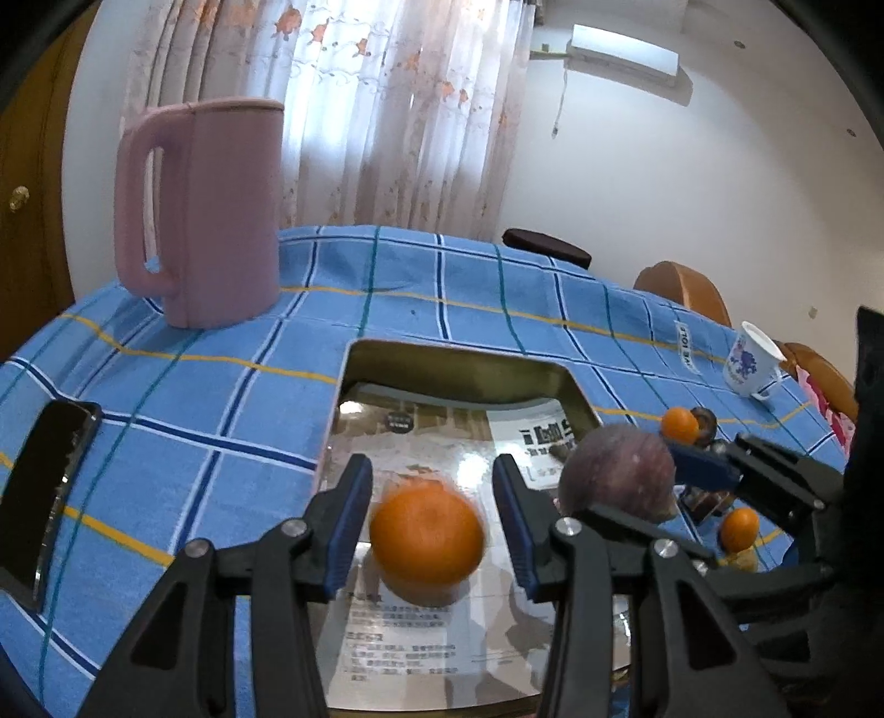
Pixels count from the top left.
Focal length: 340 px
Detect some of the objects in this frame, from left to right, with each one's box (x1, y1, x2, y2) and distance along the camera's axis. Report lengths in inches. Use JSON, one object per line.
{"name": "pink plastic pitcher", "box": [114, 98, 283, 329], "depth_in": 8.2}
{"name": "orange fruit", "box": [369, 478, 485, 587], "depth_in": 4.7}
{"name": "brown leather chair", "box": [634, 261, 732, 327], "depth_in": 48.6}

